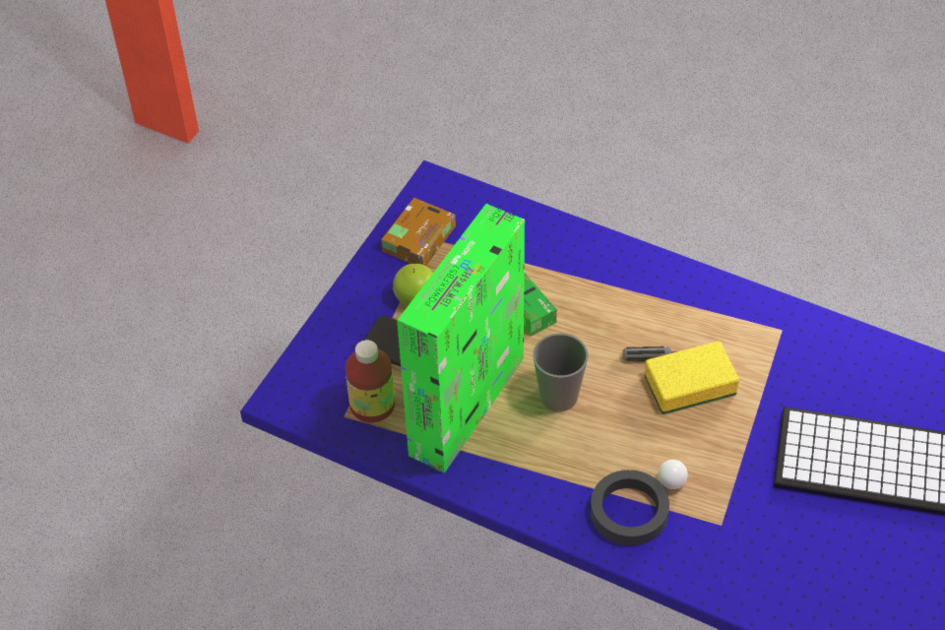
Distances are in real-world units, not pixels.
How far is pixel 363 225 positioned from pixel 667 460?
58.62 inches

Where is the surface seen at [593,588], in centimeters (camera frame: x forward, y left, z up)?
(315.6, -22.0, -49.9)

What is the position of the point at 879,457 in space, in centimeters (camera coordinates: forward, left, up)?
(234.5, -55.3, -19.3)

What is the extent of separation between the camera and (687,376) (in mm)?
2411

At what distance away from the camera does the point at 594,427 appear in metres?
2.405

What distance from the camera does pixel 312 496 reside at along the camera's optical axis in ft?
10.795

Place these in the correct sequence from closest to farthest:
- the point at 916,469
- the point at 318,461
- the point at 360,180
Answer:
the point at 916,469 → the point at 318,461 → the point at 360,180

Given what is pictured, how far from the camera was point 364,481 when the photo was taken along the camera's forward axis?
3309 millimetres

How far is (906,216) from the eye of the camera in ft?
12.150

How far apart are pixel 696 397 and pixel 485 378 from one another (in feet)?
0.980

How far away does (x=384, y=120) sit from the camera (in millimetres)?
3911

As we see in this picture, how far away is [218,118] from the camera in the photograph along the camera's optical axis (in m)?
3.925

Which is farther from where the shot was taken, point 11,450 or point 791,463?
point 11,450

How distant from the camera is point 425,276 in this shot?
2508mm

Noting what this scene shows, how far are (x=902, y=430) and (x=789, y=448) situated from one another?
15.9 centimetres

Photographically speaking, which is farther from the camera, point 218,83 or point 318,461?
point 218,83

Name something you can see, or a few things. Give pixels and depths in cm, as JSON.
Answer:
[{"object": "box", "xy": [418, 232], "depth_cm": 259.6}]

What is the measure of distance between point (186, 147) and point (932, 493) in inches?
82.59
